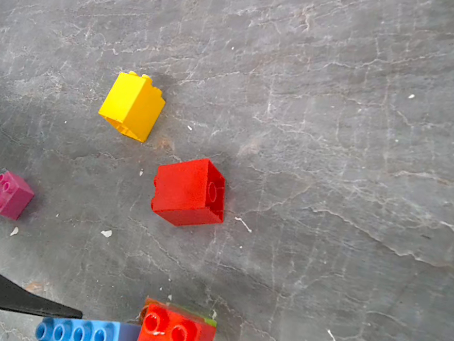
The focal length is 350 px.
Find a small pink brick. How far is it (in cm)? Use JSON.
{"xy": [11, 194], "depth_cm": 33.0}
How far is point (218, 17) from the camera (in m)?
0.304
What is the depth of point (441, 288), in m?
0.172
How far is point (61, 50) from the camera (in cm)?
40.6
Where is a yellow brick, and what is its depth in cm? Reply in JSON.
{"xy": [131, 108], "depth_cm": 27.5}
